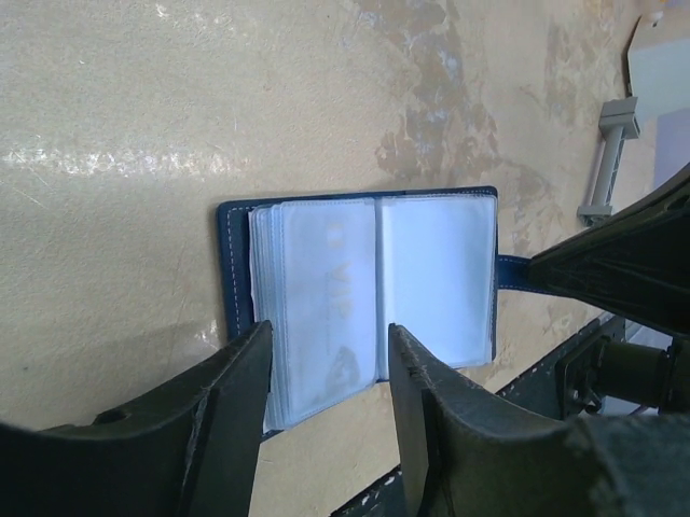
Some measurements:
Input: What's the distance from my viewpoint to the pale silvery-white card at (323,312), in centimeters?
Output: 18.8
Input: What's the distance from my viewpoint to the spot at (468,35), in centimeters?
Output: 26.5
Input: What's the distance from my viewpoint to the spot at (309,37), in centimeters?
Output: 18.4
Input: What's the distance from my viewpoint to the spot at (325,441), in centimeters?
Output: 21.2
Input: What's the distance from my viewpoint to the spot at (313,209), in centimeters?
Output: 17.9
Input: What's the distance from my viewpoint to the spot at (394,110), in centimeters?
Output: 22.5
